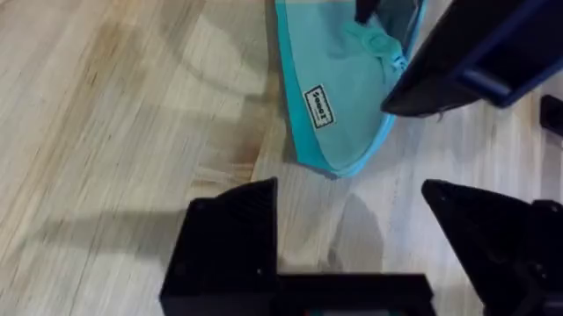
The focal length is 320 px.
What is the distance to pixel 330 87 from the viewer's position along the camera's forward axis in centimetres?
25.1

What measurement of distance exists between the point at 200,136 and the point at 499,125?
33.6cm

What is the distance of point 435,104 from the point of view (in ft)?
0.559

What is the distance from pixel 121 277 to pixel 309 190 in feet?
0.532

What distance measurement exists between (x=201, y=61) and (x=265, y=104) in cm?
6.9

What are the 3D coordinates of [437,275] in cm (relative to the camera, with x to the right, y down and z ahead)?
(15.0, 10.8, 30.3)

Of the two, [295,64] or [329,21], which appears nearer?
[329,21]

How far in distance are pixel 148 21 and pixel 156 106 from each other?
80mm

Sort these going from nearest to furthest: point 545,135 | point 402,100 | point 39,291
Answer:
point 402,100 → point 39,291 → point 545,135

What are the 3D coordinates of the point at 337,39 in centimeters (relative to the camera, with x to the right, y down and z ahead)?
(4.5, -9.4, 24.5)

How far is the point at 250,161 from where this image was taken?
27.8 cm

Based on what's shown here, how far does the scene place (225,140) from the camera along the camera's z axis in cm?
27.7

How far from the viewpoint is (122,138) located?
0.255 meters

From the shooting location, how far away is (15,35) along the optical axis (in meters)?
0.251

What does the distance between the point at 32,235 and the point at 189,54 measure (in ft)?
0.606

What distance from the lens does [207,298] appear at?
0.112m

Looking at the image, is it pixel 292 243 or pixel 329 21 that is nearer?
pixel 329 21

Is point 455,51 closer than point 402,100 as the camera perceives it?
Yes

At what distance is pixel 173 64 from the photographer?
0.920ft

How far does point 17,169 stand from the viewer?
230mm

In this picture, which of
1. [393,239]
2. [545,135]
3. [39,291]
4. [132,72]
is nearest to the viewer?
[39,291]

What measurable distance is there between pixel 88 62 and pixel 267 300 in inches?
9.88

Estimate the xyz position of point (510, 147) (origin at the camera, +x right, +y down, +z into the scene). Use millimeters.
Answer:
(265, -15, 367)
